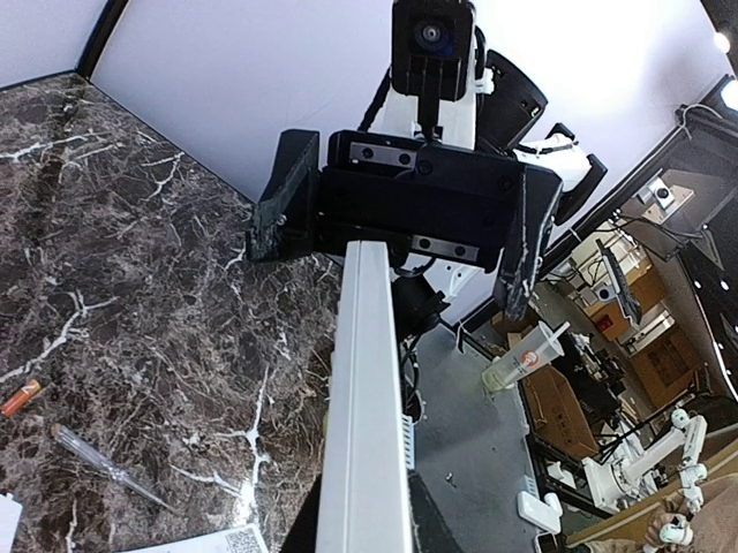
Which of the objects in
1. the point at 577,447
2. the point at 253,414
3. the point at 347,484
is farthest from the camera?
the point at 577,447

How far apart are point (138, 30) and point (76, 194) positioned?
418 mm

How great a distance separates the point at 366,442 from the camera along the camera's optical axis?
71 mm

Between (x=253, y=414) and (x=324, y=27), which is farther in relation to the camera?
(x=324, y=27)

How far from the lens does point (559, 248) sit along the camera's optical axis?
75.6 centimetres

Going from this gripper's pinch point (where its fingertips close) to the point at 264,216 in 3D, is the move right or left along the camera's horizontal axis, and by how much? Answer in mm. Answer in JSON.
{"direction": "left", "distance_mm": 39}

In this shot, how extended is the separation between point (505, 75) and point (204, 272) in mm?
420

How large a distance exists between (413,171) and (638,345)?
6.103m

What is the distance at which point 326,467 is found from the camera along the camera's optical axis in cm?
6.6

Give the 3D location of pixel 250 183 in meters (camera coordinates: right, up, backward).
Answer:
(-0.213, 0.185, -0.744)

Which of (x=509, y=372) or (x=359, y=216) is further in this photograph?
(x=509, y=372)

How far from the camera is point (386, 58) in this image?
0.608 meters

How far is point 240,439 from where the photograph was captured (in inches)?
14.52

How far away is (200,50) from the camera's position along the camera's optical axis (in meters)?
0.607

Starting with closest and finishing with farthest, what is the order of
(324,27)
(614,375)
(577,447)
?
(324,27) < (577,447) < (614,375)

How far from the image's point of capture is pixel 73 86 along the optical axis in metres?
0.519

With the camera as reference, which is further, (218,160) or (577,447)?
(577,447)

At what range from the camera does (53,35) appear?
1.470 feet

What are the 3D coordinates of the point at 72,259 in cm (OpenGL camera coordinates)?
(-31.2, 2.0, -35.2)

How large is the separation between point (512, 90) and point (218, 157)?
0.627 metres

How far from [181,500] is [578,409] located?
2.361 metres

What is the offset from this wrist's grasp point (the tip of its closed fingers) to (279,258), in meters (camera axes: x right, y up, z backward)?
(-0.038, 0.063, -0.080)

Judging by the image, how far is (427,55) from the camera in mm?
159

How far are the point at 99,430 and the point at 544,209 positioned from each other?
1.182 ft

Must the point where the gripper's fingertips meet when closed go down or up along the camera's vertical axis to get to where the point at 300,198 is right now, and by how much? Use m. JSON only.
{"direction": "up", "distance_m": 0.092}

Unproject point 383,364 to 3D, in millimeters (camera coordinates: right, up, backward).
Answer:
(6, -20, -89)

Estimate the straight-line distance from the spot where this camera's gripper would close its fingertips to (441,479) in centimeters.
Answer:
50.8
